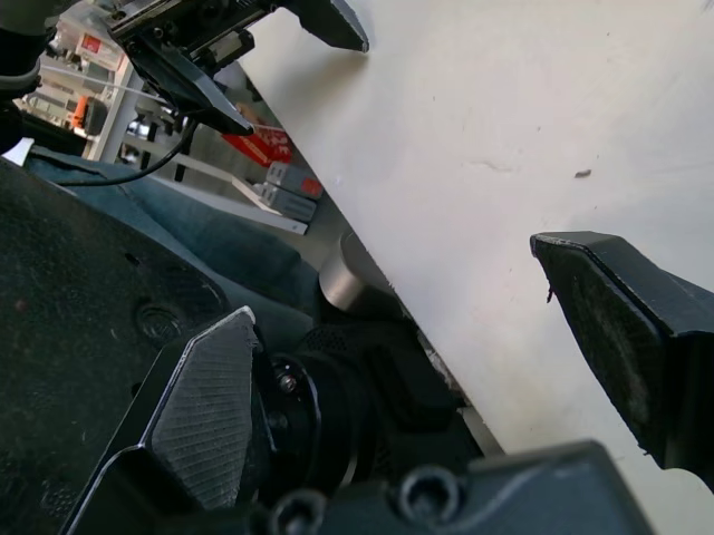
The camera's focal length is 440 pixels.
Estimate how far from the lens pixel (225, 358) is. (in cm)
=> About 9.3 centimetres.
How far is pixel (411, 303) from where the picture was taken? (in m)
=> 0.223 metres, roughly.
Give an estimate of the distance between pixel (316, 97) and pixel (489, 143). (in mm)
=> Roughly 143 millimetres in a straight line.
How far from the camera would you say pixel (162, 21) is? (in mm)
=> Maybe 217 millimetres.
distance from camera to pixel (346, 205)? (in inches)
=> It's roughly 10.4 inches from the lens.
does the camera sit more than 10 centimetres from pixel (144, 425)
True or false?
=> False.
